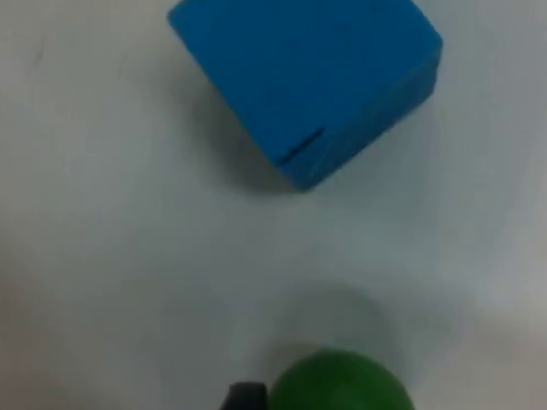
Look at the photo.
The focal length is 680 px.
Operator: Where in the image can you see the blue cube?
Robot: column 306, row 63
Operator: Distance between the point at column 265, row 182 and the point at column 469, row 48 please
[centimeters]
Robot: 7.4 cm
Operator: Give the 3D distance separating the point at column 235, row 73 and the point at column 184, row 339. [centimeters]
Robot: About 8.8 cm apart.
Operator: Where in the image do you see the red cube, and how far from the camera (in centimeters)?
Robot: I'd need a view that shows the red cube, and this one doesn't.
